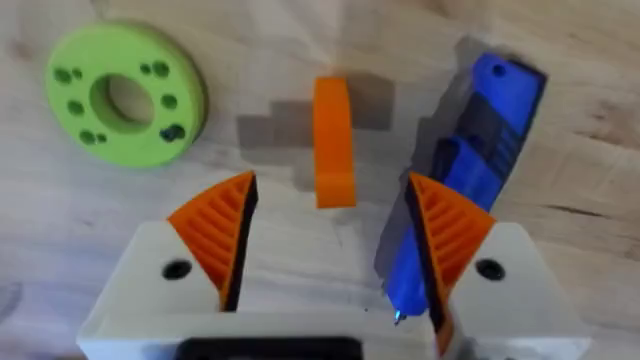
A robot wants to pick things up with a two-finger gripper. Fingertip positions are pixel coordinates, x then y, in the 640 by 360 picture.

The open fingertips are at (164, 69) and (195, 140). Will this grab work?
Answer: No

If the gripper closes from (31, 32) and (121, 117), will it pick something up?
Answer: No

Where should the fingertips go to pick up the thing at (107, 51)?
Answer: [[64, 16], [131, 92]]

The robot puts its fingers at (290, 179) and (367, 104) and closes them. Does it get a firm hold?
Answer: Yes

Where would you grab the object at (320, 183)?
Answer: [[293, 146], [369, 141]]

